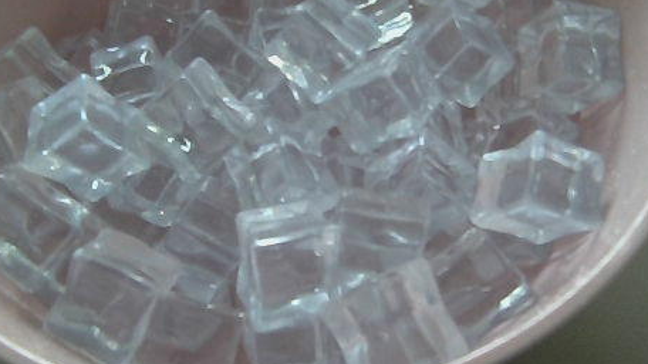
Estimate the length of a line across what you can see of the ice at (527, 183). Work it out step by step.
True size ≈ 2.9 cm
Edge pixels: (480, 170), (600, 205)
Size in the image = sqrt((600 - 480)^2 + (205 - 170)^2) = 125 px
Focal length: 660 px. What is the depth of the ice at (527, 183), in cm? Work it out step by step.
Depth = focal length * true size / size in the image = 660 * 2.9 / 125 = 15.3 cm
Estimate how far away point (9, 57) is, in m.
0.192
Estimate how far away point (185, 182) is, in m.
0.181
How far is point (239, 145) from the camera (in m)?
0.188
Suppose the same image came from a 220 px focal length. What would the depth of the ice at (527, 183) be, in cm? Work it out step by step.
Depth = focal length * true size / size in the image = 220 * 2.9 / 125 = 5.1 cm
